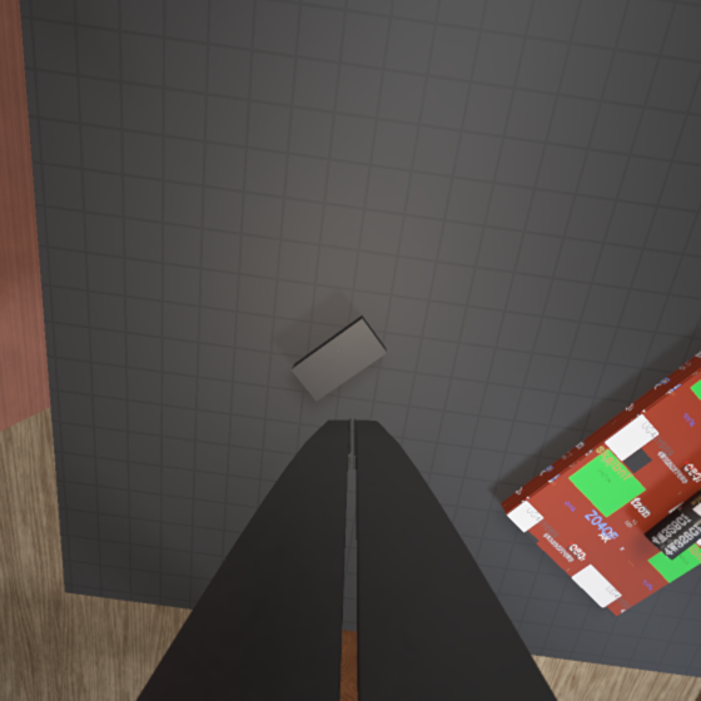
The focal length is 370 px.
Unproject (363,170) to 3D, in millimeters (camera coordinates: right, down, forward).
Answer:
(8, -115, 237)

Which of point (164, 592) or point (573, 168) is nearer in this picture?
point (573, 168)

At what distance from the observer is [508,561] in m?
0.31

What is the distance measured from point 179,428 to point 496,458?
247 mm

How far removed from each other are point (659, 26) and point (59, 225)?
0.39 m

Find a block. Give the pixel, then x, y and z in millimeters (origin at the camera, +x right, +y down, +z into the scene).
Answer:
(339,358), at (-7, 6, 253)

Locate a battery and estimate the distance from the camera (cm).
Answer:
[677, 528], 26.4 cm

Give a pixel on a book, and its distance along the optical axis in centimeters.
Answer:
(621, 495), 27.6 centimeters

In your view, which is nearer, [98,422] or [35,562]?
[98,422]

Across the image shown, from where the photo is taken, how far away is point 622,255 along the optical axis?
246mm

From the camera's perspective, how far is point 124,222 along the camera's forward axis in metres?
0.25

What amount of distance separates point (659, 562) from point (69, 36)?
0.55 m

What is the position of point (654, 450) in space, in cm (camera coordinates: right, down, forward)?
(21.9, 7.2, 26.6)

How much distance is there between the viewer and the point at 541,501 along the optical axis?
280mm

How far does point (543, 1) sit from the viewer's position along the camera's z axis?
0.21 metres

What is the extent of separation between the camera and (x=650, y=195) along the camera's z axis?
9.29 inches

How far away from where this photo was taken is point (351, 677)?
4.249ft

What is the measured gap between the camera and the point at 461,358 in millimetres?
267

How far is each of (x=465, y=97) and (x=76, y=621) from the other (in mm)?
2240

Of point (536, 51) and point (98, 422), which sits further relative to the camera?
point (98, 422)
